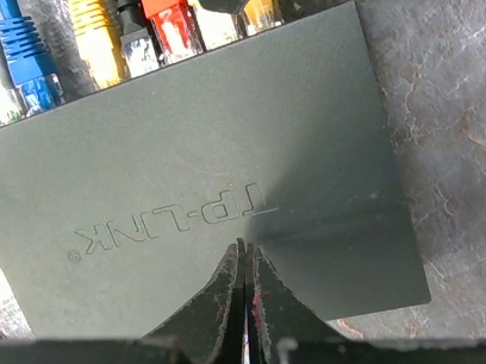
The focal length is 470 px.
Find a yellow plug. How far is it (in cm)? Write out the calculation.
Pixel: (97, 39)
Edge pixels: (76, 42), (115, 32)
Apparent size = sqrt((115 - 76)^2 + (42 - 32)^2) = 40 px
True size ≈ 1.4 cm
Depth = focal length * true size / apparent size = 470 * 1.4 / 40 = 16.4 cm
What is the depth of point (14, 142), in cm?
16.6
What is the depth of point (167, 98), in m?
0.150
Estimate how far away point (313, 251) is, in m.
0.156
